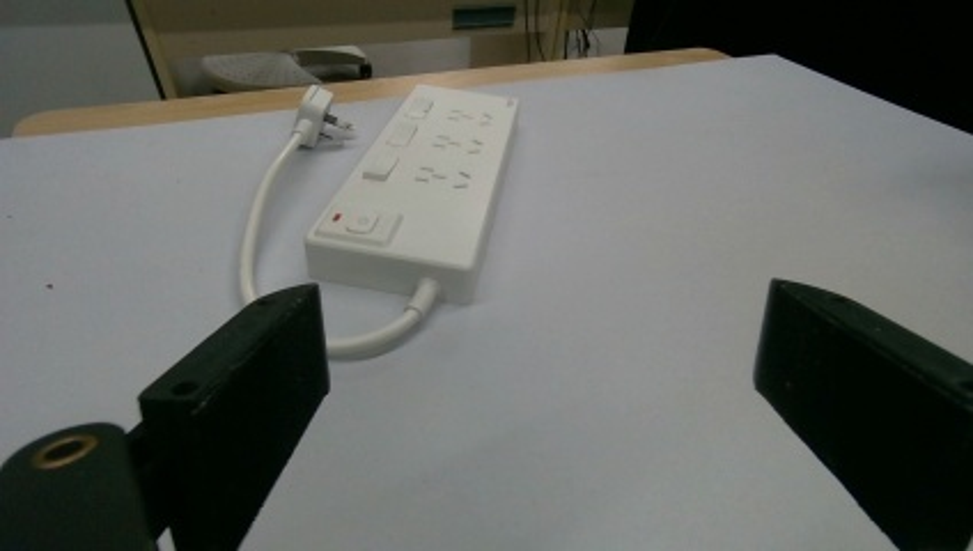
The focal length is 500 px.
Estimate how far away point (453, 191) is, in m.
0.29
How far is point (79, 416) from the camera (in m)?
0.19
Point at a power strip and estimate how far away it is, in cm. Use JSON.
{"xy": [416, 182], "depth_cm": 29.2}
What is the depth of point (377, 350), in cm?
23.0
